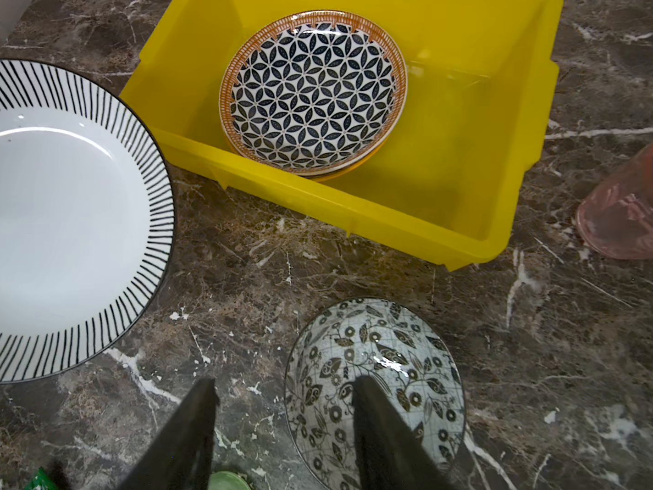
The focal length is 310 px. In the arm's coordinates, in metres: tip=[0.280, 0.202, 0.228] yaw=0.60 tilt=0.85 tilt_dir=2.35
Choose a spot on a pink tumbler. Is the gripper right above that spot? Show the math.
Pink tumbler: at (640, 221)
Spot straight below the gripper: (321, 364)
Offset right in the picture ~ 0.235 m
Offset up in the picture ~ 0.091 m
Picture right, in the arm's axes = (cos(yaw), sin(yaw)) = (cos(0.60), sin(0.60)) = (0.825, 0.565)
Picture up, in the arm's axes = (-sin(yaw), cos(yaw)) = (-0.565, 0.825)
Move = offset right * picture right + offset up * picture up = 0.235 * (0.825, 0.565) + 0.091 * (-0.565, 0.825) = (0.142, 0.208) m
Goal = tip + move = (0.280, 0.202) + (0.142, 0.208) = (0.422, 0.410) m
Length of the move = sqrt(0.142**2 + 0.208**2) = 0.252 m
Lined up (within 0.02 m)? 0.252 >= 0.02, so no
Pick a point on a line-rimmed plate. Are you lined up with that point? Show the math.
Line-rimmed plate: at (8, 263)
Spot straight below the gripper: (321, 364)
Offset right in the picture ~ -0.221 m
Offset up in the picture ~ 0.066 m
Picture right, in the arm's axes = (cos(yaw), sin(yaw)) = (cos(0.60), sin(0.60)) = (0.825, 0.565)
Picture up, in the arm's axes = (-sin(yaw), cos(yaw)) = (-0.565, 0.825)
Move = offset right * picture right + offset up * picture up = -0.221 * (0.825, 0.565) + 0.066 * (-0.565, 0.825) = (-0.220, -0.070) m
Goal = tip + move = (0.280, 0.202) + (-0.220, -0.070) = (0.060, 0.132) m
Length of the move = sqrt((-0.220)**2 + (-0.070)**2) = 0.231 m
Lined up (within 0.02 m)? 0.231 >= 0.02, so no
